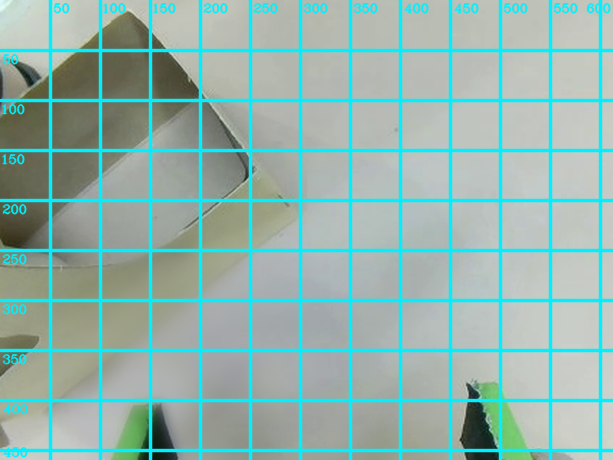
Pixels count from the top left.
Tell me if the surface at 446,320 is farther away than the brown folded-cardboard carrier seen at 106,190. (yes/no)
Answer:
no
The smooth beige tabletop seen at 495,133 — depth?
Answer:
24.1 cm
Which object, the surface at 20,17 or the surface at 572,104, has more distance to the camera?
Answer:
the surface at 20,17
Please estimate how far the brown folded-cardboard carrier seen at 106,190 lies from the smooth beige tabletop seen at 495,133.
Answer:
20.2 cm
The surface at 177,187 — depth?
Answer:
26.1 cm
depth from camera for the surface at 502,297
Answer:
22.9 cm
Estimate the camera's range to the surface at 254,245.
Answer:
24.6 cm
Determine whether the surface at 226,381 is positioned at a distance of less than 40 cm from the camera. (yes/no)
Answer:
yes
